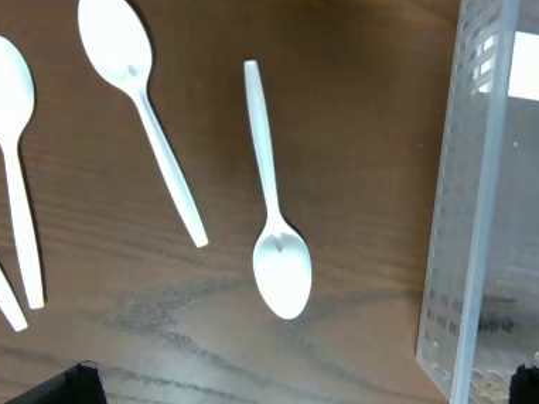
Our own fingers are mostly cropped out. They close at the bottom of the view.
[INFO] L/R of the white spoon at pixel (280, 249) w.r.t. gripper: left
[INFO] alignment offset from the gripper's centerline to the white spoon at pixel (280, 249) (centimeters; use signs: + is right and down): (-1.4, 7.2)
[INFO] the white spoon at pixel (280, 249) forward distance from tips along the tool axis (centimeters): 19.4
